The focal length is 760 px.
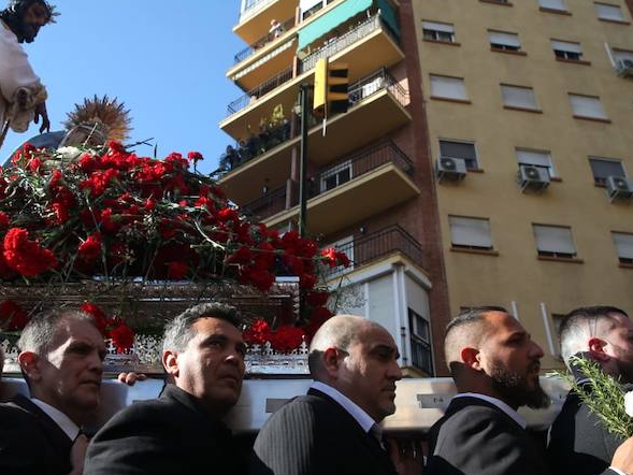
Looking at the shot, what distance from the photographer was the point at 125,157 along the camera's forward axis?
511 cm

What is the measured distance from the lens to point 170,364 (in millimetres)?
3121

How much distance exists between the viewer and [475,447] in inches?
107

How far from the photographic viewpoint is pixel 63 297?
4.27 meters

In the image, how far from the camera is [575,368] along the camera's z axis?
3.21 meters

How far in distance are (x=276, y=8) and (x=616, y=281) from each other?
15.8 m

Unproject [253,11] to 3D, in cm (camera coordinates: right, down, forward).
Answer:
(-239, -851, 2826)

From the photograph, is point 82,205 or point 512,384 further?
point 82,205

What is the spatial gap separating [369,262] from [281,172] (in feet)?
21.2

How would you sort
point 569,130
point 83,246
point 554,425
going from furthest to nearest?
point 569,130 → point 83,246 → point 554,425

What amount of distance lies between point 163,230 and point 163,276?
298 millimetres

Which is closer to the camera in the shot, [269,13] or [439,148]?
[439,148]

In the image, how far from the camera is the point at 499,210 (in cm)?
1973

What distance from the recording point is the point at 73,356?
307 cm

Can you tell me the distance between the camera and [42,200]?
4.70 metres

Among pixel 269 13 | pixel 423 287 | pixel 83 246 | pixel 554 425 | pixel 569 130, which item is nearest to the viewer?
pixel 554 425

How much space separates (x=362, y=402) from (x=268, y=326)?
1369 millimetres

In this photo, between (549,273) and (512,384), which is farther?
(549,273)

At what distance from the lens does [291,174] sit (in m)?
22.5

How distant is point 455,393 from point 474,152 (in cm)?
1835

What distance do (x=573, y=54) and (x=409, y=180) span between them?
342 inches

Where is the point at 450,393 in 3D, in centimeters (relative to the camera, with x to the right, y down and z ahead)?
(62, 73, 353)

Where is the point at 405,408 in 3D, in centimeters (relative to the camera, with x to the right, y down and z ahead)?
(41, 78, 346)
